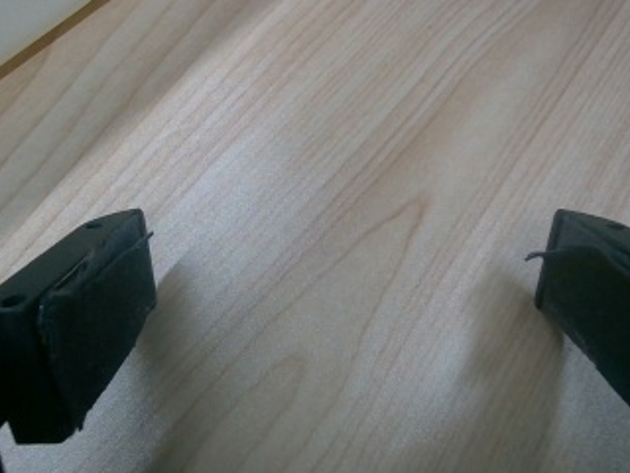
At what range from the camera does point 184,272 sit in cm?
10.0

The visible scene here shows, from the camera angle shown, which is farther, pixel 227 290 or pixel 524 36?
pixel 524 36

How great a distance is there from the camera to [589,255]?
71 millimetres

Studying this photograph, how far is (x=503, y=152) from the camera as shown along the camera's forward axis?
114 millimetres

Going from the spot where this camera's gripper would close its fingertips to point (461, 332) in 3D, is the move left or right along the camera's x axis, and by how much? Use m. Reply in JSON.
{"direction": "right", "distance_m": 0.023}

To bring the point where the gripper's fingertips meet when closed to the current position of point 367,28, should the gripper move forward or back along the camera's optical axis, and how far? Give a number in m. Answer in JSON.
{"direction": "forward", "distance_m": 0.021}

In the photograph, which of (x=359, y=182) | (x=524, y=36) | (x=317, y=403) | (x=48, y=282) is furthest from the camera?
(x=524, y=36)

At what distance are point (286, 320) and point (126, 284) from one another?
3.5 centimetres

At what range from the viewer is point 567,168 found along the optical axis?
11.3 centimetres

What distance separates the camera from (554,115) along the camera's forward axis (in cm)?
12.0

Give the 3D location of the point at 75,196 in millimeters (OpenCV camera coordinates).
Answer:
(-61, -10, 108)

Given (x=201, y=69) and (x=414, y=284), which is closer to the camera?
(x=414, y=284)

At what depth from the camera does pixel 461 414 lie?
88mm

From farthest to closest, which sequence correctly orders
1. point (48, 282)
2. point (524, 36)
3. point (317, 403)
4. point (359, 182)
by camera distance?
point (524, 36), point (359, 182), point (317, 403), point (48, 282)

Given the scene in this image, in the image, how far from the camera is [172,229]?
0.104 metres

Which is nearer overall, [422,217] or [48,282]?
[48,282]

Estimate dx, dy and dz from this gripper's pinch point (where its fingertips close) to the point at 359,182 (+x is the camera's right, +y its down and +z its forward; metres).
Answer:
(0.002, -0.016, -0.001)

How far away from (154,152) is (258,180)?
0.097 feet

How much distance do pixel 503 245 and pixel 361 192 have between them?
0.121ft

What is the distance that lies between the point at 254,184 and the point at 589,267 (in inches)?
2.95

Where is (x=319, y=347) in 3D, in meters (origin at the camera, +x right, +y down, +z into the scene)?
(0.001, 0.024, 0.093)

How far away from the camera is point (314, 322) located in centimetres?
9.6

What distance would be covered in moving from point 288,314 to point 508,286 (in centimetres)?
5.2

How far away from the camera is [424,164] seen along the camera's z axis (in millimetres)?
113

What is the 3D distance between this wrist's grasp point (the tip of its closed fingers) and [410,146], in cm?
3.1

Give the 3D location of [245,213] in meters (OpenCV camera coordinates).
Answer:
(-0.017, -0.006, 0.106)

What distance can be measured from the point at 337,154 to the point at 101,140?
0.064 m
